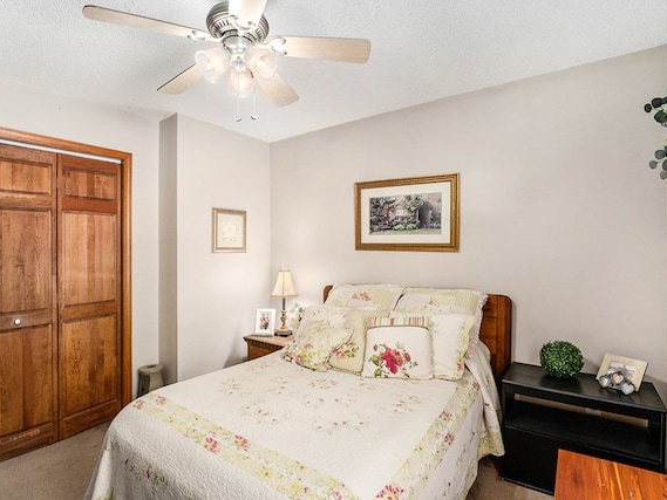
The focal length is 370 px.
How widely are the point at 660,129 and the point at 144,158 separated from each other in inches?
146

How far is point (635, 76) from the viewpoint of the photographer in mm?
2261

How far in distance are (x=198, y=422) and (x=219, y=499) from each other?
42 centimetres

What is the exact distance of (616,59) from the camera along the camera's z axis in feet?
7.58

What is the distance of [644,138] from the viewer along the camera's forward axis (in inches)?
88.3

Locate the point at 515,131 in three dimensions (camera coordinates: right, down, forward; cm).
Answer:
(127, -83, 265)

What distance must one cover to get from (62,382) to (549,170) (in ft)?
12.5

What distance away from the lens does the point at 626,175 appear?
229cm

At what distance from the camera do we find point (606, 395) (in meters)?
2.02

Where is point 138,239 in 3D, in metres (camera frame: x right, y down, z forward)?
(-1.70, -0.09, 3.24)

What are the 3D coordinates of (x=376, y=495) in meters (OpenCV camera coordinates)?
(0.14, 0.82, 1.26)

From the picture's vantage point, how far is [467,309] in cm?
256

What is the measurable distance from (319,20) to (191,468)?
2.09 metres

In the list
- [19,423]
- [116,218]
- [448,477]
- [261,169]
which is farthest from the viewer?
[261,169]

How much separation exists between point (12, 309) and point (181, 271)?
1143mm

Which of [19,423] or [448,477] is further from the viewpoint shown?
[19,423]

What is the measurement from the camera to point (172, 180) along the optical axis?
3.22 meters

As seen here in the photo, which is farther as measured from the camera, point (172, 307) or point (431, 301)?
point (172, 307)

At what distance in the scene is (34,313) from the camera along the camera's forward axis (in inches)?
104

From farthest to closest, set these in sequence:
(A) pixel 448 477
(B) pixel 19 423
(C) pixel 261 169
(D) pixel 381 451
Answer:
(C) pixel 261 169
(B) pixel 19 423
(A) pixel 448 477
(D) pixel 381 451

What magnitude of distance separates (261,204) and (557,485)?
3.37 metres

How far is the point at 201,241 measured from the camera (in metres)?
3.36

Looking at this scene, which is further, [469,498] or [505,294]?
[505,294]
